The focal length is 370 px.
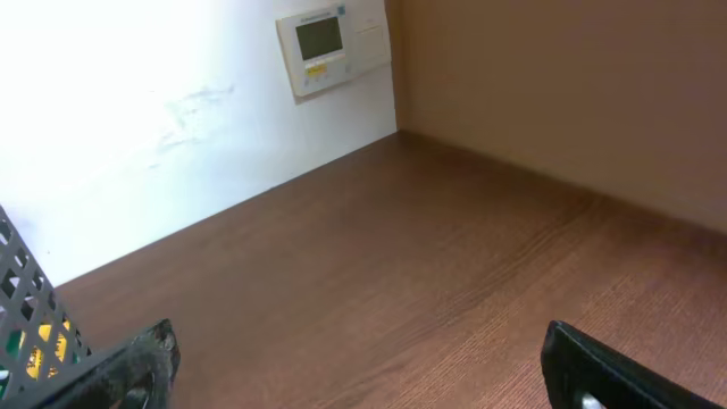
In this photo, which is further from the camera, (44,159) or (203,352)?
(44,159)

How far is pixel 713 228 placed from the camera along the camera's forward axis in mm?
416

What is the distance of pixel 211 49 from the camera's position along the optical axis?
0.53 meters

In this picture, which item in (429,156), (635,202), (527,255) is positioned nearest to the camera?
(527,255)

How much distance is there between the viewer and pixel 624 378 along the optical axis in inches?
2.60

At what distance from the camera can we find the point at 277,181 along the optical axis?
668 millimetres

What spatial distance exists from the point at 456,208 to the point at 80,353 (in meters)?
0.45

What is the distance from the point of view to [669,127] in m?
0.41

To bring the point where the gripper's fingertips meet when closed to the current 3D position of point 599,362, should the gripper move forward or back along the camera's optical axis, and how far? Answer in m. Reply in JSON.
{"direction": "back", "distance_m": 0.022}

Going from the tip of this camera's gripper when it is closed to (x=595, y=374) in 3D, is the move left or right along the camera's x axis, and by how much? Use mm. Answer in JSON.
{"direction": "right", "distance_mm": 48}

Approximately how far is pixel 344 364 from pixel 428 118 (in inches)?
20.33

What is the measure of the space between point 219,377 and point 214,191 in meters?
0.33

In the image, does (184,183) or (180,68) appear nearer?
(180,68)

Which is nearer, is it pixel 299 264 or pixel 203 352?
pixel 203 352

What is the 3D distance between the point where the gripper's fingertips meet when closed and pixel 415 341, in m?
0.29

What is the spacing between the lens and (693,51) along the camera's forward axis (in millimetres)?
371

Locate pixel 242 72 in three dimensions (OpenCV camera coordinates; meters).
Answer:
(-0.180, -0.201, 0.563)

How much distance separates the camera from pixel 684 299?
349mm

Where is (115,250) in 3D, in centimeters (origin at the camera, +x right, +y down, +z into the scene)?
(-36.9, 7.0, 55.1)

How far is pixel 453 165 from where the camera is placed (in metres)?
0.63

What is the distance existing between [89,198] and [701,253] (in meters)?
0.75

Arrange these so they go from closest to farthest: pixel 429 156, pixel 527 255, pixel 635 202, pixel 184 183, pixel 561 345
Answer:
pixel 561 345
pixel 527 255
pixel 635 202
pixel 184 183
pixel 429 156

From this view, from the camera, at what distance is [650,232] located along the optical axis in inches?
16.91

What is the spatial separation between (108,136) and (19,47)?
126 mm

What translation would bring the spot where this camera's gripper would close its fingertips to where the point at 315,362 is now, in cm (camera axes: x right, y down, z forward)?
(-4.3, 11.8, 25.9)

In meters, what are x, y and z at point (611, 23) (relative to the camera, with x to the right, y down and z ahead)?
(0.287, -0.206, 0.416)

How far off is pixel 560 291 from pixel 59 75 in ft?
2.05
